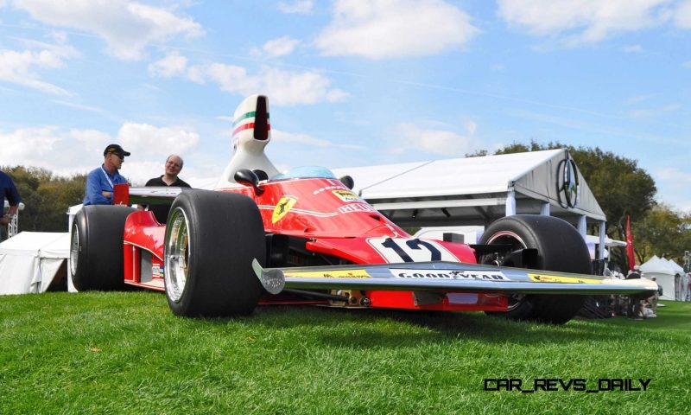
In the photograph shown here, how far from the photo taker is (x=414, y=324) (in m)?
4.27

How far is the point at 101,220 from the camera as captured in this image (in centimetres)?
653

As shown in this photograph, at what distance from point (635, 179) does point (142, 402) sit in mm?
37339

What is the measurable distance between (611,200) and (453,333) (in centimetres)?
3452

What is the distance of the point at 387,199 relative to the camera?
13344 millimetres

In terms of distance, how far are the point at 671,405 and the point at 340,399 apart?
1.45 metres

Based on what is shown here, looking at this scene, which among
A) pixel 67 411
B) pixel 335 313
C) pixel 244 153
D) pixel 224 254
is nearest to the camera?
pixel 67 411

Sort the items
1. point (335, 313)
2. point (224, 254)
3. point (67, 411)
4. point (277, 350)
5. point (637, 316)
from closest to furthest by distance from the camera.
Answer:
point (67, 411) < point (277, 350) < point (224, 254) < point (335, 313) < point (637, 316)

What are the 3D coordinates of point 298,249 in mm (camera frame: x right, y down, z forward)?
(-342, 305, 4457)

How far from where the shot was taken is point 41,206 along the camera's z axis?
46562 millimetres

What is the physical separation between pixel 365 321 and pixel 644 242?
50738mm

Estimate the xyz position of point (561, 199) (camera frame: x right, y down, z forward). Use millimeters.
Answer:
(4978, -190, 14164)

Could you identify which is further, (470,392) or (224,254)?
(224,254)

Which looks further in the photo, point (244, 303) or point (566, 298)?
point (566, 298)

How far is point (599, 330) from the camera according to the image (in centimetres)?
478

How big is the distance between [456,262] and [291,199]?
1.78m

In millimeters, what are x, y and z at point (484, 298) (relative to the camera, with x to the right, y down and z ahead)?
(881, 579, 3895)

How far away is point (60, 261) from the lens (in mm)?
15133

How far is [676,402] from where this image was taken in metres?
2.69

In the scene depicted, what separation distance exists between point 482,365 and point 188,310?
6.28 feet

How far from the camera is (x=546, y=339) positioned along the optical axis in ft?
12.9

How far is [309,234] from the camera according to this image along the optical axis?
4.61 m

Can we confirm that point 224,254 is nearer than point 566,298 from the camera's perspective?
Yes
